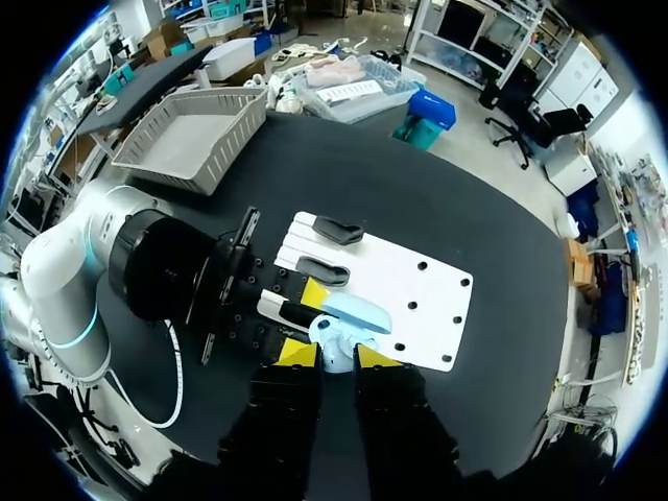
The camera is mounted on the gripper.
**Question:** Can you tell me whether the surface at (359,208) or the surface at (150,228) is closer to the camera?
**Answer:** the surface at (150,228)

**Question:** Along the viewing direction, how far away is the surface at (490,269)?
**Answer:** 12.9 inches

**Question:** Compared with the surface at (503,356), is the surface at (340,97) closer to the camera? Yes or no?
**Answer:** no

